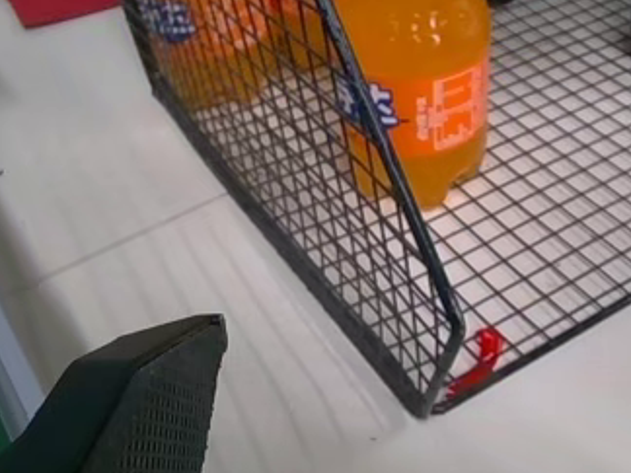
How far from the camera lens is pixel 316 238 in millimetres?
319

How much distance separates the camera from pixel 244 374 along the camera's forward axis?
0.27 meters

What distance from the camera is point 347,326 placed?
0.28 m

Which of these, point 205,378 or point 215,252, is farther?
point 215,252

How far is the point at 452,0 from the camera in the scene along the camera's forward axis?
263 mm

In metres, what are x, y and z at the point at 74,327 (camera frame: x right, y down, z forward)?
(-0.090, 0.035, 0.301)

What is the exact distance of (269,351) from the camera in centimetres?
27.8

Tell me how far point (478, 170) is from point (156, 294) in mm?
141

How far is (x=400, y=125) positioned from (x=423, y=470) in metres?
0.12

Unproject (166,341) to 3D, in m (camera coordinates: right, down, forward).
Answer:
(-0.017, 0.012, 0.089)

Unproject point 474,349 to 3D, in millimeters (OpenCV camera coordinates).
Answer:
(56, 40, 264)

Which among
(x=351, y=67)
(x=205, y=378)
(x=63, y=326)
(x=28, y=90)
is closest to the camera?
(x=205, y=378)

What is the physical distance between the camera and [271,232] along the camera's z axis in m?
0.32

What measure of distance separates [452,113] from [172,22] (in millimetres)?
141

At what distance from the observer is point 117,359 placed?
0.08 m

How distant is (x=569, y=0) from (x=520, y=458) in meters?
0.30

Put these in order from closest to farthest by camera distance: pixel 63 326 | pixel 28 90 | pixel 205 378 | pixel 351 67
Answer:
pixel 205 378 → pixel 351 67 → pixel 63 326 → pixel 28 90

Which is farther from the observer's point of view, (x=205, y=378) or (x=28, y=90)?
(x=28, y=90)

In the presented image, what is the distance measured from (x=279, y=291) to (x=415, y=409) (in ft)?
0.26

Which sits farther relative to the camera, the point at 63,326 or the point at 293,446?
the point at 63,326

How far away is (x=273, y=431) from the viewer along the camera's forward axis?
253 mm

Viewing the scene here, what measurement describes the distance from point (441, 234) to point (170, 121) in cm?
15.9

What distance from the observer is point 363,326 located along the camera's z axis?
0.28 meters
